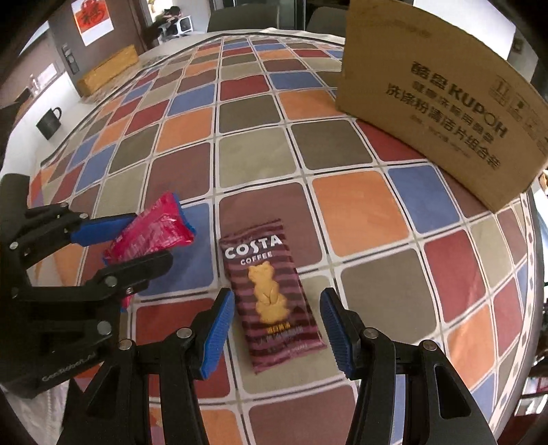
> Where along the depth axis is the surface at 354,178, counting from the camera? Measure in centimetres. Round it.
Estimated at 16cm.
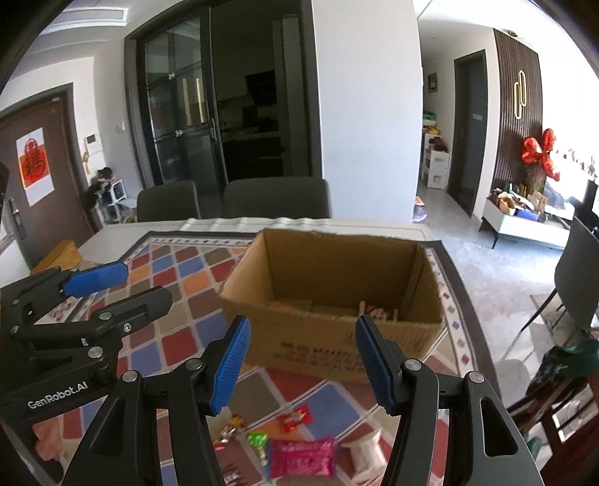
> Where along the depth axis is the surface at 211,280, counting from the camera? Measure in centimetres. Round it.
Estimated at 48cm.
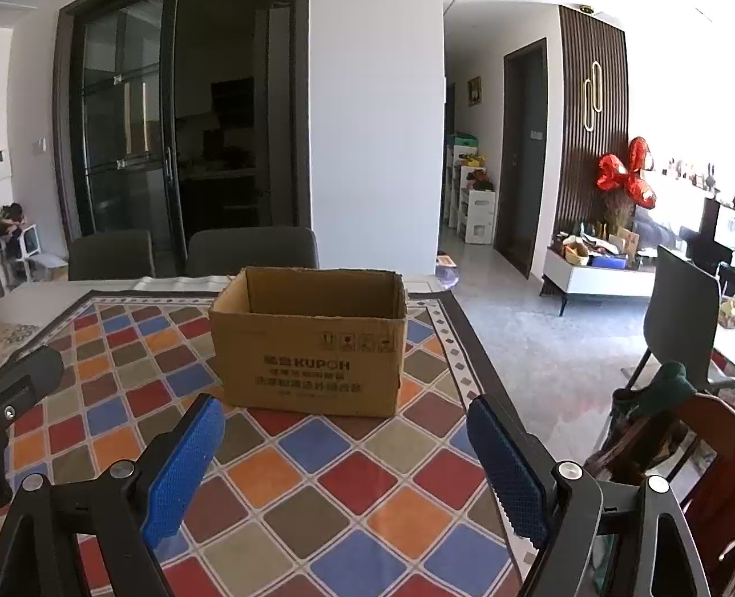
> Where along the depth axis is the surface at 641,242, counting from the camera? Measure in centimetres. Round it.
Estimated at 225cm.
